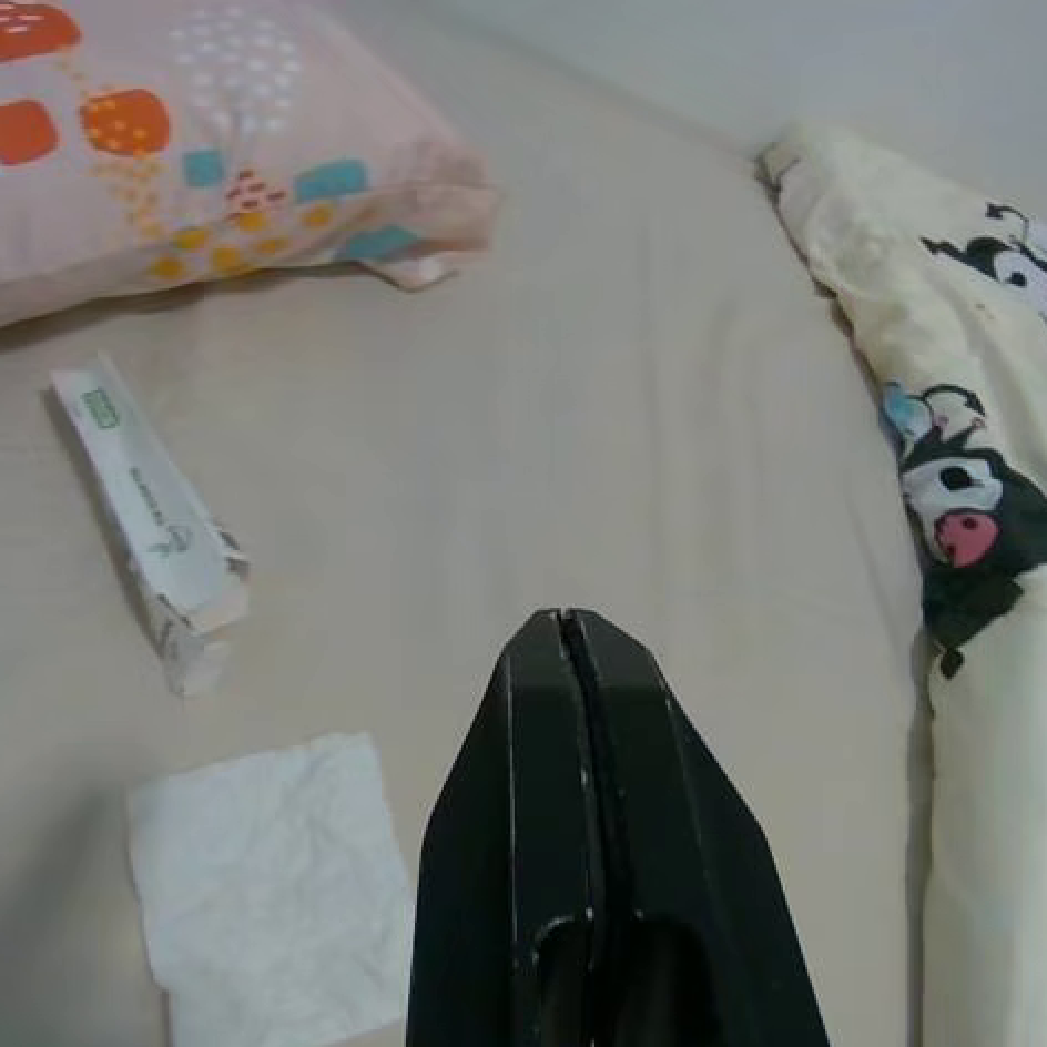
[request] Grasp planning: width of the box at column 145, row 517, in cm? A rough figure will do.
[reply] 4
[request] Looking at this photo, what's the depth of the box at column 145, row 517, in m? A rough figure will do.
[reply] 0.36
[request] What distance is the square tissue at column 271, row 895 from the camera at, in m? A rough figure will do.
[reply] 0.32
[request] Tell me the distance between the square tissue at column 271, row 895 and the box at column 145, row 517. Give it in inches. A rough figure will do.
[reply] 6
